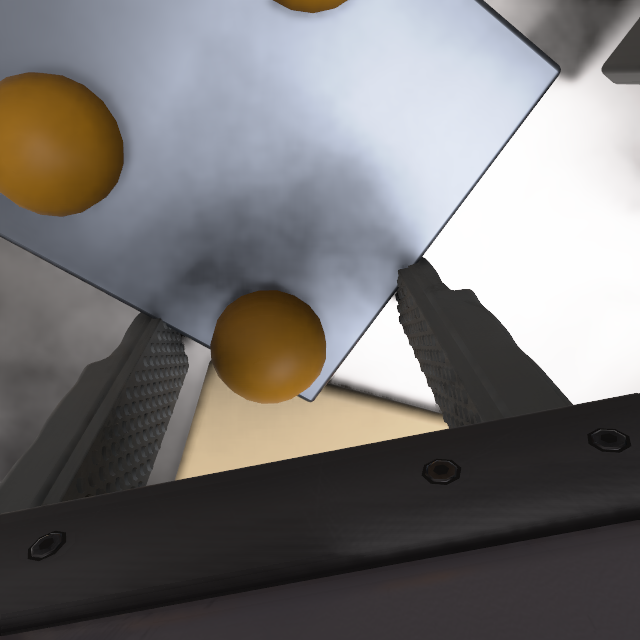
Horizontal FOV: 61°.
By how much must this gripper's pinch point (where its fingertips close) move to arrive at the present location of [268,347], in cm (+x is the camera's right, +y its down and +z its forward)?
(-0.4, 1.0, -3.0)

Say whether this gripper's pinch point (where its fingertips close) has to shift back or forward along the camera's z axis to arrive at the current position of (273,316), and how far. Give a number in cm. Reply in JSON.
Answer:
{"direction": "back", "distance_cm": 2.7}

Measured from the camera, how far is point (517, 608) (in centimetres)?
4.9

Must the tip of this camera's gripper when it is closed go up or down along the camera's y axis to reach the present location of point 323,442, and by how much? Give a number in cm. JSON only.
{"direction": "down", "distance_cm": 4.9}

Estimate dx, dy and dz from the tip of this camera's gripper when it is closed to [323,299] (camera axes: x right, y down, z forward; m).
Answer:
(0.012, -0.004, -0.014)

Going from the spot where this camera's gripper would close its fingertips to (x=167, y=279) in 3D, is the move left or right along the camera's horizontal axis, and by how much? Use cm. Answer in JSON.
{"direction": "left", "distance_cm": 3.5}

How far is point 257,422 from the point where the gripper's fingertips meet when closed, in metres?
0.046

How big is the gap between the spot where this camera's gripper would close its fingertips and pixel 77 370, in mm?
82

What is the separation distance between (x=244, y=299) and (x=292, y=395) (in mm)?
33

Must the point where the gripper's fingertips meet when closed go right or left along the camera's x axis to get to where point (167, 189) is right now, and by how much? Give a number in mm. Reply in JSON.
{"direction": "left", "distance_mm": 32}

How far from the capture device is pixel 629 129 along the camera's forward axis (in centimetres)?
17.8

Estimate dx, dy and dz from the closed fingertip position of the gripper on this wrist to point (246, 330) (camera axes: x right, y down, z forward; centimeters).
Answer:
(-1.0, 0.5, -2.8)

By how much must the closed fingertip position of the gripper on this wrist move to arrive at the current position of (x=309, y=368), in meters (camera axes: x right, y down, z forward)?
(0.008, 0.016, -0.022)

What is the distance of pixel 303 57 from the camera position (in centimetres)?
14.4

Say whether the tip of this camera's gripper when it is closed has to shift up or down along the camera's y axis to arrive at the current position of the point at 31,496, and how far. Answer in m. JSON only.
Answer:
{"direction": "down", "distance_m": 0.033}

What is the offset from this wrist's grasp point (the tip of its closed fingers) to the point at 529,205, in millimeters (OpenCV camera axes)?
(82, -37, 1)

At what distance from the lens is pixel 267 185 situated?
156mm

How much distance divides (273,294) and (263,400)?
32mm

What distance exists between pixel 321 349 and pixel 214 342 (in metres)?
0.032

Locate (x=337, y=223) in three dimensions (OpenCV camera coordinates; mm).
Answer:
(5, -29, 162)
